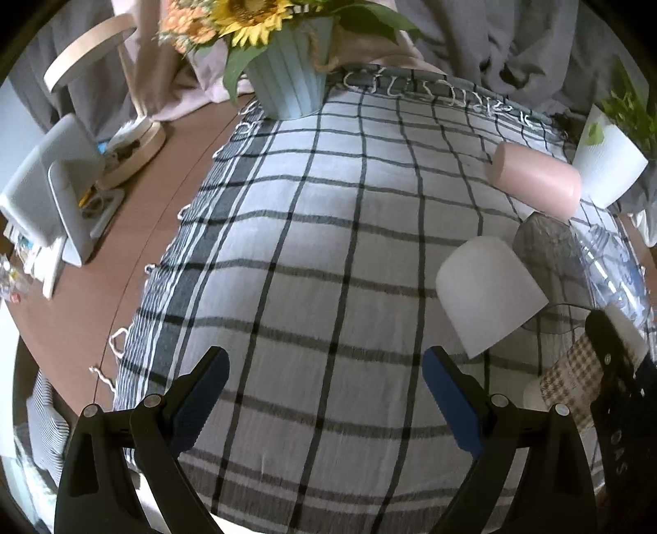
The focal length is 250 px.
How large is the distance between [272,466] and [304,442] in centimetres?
3.1

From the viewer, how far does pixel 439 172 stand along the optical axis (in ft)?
0.820

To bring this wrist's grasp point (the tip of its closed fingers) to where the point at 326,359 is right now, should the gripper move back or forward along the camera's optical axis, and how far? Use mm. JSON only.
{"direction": "forward", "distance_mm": 40}

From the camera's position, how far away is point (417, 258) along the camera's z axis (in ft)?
0.663

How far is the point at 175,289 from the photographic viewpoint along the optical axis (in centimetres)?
20.3

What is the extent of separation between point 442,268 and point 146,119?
0.564 metres

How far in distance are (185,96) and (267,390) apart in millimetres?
618

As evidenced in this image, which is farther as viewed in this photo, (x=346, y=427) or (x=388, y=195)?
(x=388, y=195)

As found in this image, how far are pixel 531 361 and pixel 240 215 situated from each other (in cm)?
30.2

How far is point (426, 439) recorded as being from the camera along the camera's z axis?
138 millimetres

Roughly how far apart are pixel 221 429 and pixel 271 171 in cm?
25.8

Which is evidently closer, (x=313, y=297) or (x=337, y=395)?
(x=337, y=395)

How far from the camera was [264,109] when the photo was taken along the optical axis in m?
0.321

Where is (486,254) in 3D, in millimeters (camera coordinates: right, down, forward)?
(100, -16, 134)

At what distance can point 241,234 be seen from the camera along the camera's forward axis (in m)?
0.225

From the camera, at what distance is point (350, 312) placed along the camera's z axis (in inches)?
7.29

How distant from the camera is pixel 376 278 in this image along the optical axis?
196 millimetres

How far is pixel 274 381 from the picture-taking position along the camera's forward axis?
0.543 feet

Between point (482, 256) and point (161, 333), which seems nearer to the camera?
point (482, 256)

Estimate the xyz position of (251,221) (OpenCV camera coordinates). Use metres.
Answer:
(-0.071, -0.055, 0.230)

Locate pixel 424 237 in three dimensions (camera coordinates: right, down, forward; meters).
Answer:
(0.088, -0.037, 0.210)

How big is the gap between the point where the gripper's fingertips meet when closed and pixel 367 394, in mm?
59

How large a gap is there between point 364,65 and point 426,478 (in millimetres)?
560

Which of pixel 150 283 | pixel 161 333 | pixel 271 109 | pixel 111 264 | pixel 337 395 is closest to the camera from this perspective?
pixel 337 395

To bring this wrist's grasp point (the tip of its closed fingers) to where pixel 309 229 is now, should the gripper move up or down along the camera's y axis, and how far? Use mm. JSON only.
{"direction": "up", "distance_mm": 78}

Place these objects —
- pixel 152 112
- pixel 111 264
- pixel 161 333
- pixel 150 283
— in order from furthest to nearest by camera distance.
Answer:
pixel 152 112 > pixel 111 264 > pixel 150 283 > pixel 161 333

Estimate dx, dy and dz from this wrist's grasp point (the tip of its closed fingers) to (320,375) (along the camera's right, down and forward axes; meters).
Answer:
(-0.003, 0.032, 0.035)
